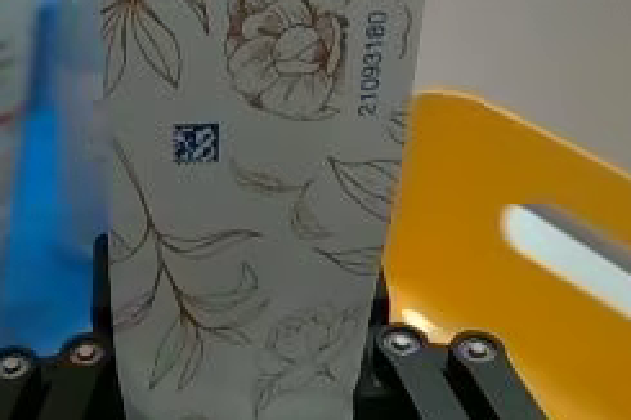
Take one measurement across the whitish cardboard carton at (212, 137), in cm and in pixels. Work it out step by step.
Actual size: about 3.5 cm
Edge pixels: (102, 140), (405, 134)
Apparent size = sqrt((405 - 102)^2 + (140 - 134)^2) = 303 px
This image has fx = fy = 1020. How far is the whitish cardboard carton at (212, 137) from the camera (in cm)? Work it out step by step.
Distance = focal length * actual size / apparent size = 1020 * 3.5 / 303 = 11.8 cm
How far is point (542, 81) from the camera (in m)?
0.54
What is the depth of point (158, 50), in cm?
11.2
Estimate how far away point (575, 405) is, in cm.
43.9
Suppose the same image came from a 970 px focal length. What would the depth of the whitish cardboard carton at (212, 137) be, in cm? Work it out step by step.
Distance = focal length * actual size / apparent size = 970 * 3.5 / 303 = 11.2 cm
